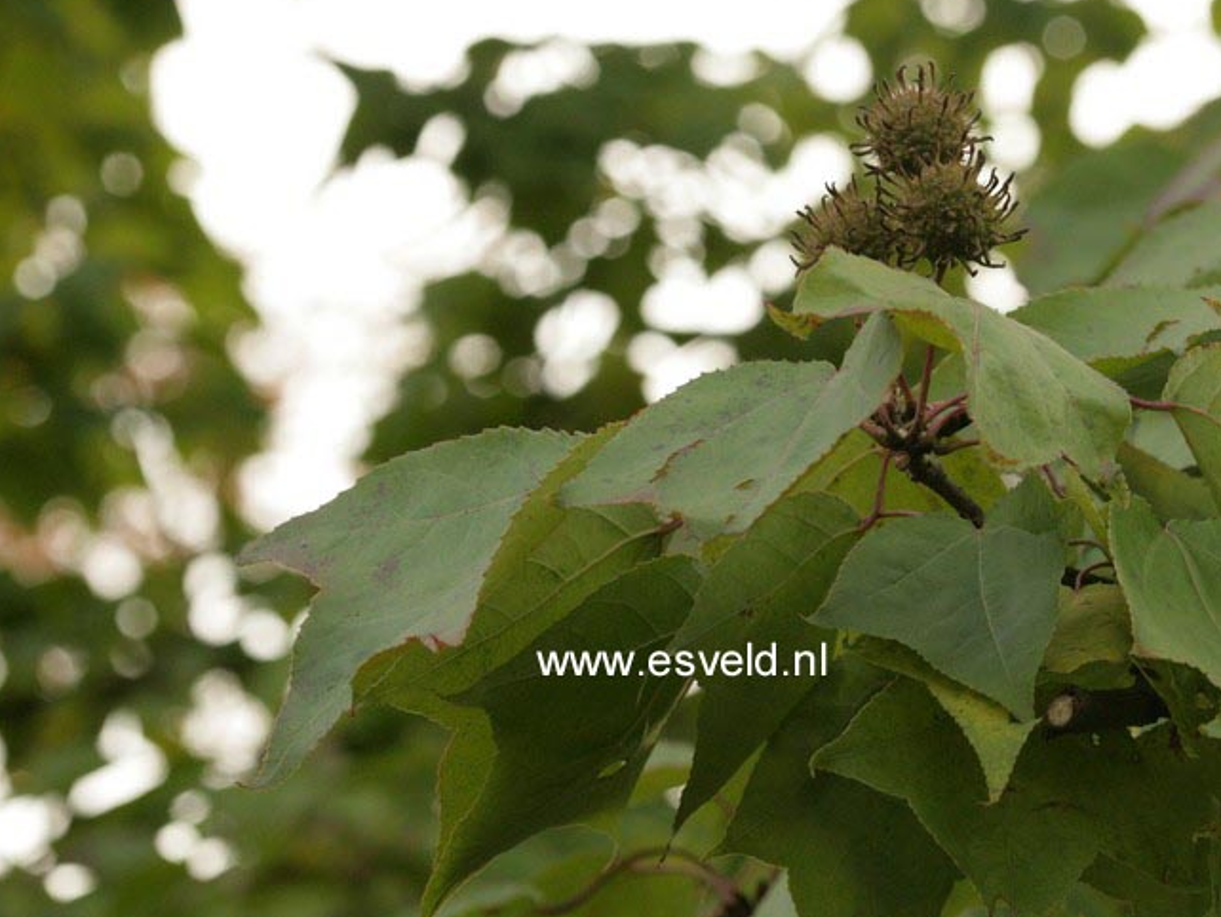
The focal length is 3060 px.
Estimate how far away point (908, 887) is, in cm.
70.1
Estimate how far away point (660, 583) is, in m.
0.671
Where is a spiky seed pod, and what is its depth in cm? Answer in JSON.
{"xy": [917, 124], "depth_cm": 70.4}
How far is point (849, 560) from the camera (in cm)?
64.9
